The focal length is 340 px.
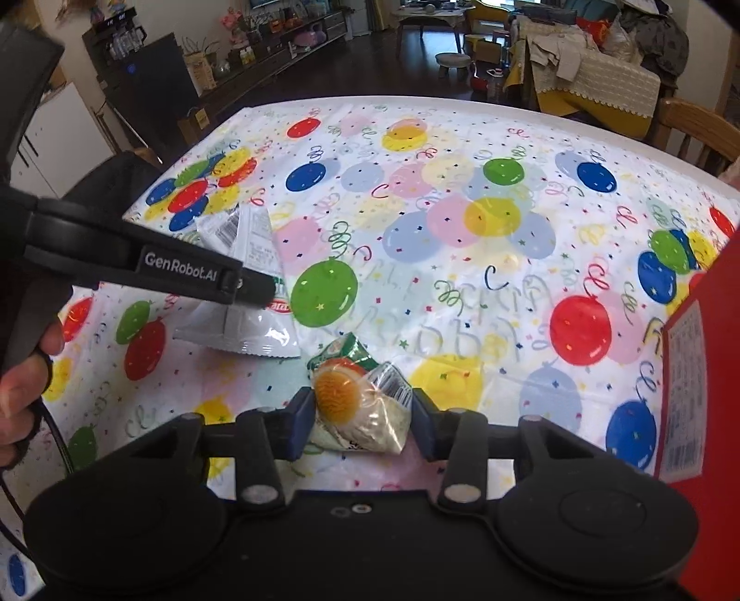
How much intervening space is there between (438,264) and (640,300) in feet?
0.495

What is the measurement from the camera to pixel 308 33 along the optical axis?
8.473ft

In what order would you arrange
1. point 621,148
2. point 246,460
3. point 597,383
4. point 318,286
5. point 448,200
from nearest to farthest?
point 246,460, point 597,383, point 318,286, point 448,200, point 621,148

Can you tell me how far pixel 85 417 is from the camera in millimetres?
198

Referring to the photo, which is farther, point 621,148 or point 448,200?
point 621,148

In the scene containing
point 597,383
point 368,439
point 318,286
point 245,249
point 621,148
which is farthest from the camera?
point 621,148

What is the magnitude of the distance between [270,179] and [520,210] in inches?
9.09

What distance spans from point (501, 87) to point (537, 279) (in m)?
2.117

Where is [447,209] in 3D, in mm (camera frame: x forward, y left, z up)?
(251, -65, 81)

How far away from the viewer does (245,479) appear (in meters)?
0.060

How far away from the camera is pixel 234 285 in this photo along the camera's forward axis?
0.426ft

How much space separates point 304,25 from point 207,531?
390.4 cm

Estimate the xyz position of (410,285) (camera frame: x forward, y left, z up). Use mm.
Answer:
(218, -30, 19)

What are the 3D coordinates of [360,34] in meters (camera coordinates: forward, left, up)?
(3.247, 0.040, 3.508)

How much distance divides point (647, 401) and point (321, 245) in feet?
0.812

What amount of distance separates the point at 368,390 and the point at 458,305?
0.100m

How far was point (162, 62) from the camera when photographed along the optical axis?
4.595 feet

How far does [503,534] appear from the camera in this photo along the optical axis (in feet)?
0.146

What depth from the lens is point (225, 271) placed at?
0.125m

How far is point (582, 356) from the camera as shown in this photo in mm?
173

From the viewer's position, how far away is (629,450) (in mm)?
137

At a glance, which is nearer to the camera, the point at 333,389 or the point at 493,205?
the point at 333,389

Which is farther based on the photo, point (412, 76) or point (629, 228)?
point (412, 76)
